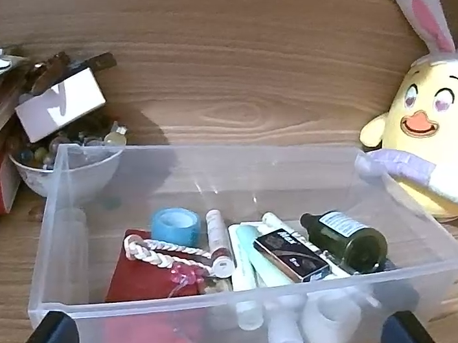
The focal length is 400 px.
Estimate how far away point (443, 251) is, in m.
0.246
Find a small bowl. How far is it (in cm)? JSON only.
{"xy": [75, 175], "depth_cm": 28.6}
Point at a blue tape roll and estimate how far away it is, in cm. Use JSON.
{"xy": [176, 225], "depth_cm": 30.3}
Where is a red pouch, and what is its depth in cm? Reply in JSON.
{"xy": [160, 274], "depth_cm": 25.4}
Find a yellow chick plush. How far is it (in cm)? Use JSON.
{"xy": [451, 144], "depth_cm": 33.4}
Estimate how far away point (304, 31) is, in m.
0.385
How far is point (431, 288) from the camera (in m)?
0.228
